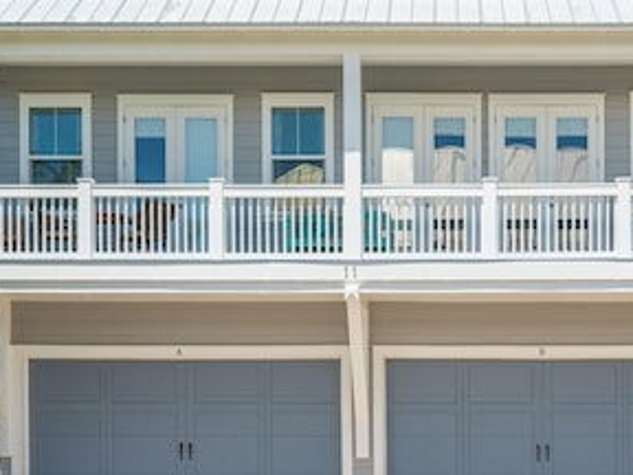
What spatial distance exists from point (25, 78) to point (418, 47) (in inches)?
217

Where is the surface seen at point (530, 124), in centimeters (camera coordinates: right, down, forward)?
(291, -154, 1571)

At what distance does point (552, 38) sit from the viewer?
14.1 metres

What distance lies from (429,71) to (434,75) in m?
0.08

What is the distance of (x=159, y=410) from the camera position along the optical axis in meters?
16.0

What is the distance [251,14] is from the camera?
14682 mm

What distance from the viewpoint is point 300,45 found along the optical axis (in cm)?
1449

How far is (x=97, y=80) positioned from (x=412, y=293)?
5.39 meters

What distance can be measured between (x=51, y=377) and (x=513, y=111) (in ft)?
23.5

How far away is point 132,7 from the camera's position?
1494cm

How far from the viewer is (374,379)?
15.5 meters

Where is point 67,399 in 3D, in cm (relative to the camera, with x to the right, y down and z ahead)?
(-331, 215, 1612)

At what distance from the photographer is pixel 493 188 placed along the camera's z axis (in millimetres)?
13969

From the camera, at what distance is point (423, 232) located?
14396 mm

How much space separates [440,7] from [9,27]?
5.30 metres

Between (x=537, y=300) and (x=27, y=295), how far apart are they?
6.32 metres

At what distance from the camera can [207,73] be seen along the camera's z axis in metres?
16.0

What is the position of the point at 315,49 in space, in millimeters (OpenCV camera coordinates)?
(-11, -2334, 14518)
